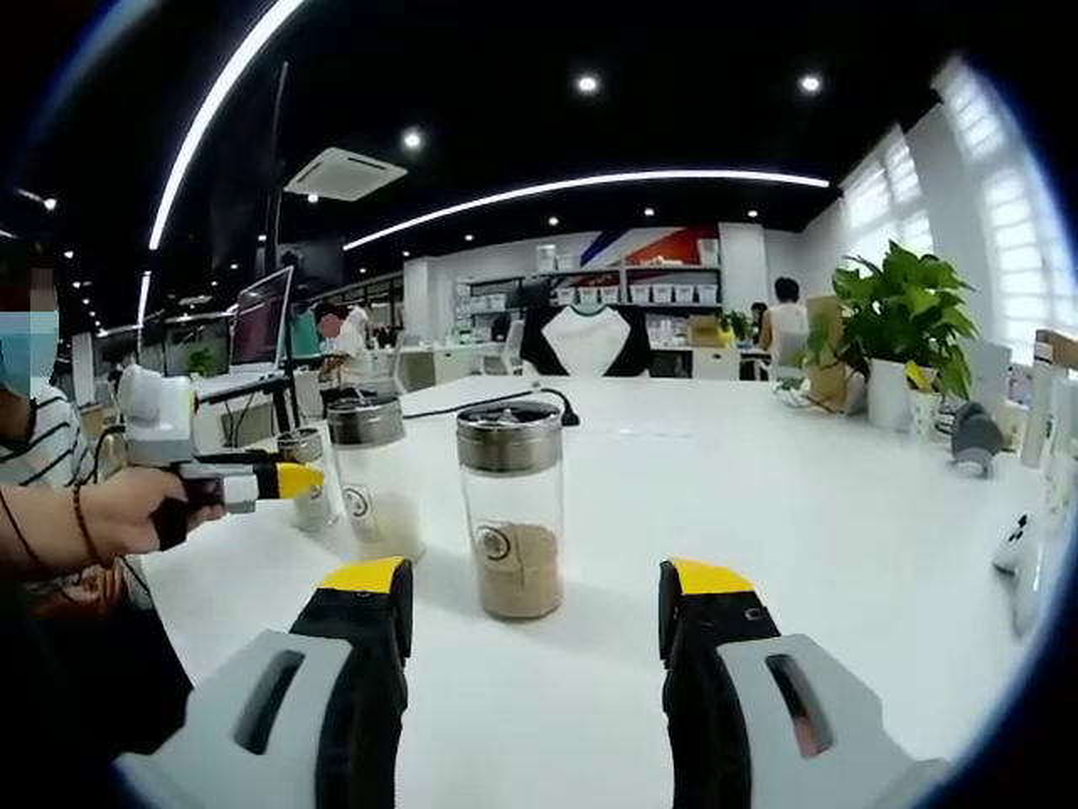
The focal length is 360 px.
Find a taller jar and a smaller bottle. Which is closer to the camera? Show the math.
Taller jar: at (507, 442), depth ≈ 15.7 cm
Smaller bottle: at (376, 472), depth ≈ 21.0 cm
Comparison: 15.7 < 21.0
Closer: taller jar
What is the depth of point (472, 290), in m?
5.598
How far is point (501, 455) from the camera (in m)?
0.159
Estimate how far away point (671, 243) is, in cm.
459.9
